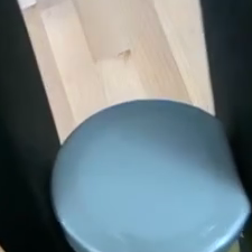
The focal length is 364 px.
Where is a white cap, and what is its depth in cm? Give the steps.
Pixel: (148, 202)
Edge pixels: (65, 232), (237, 173)
Size in pixels = √((237 - 65)² + (232 - 173)²) = 182 px
Real size ≈ 2.5 cm
Distance from the camera = focal length · real size / size in pixels = 364 · 2.5 / 182 = 5.0 cm
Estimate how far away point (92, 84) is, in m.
0.459
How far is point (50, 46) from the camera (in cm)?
47.8
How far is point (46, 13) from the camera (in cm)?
48.5
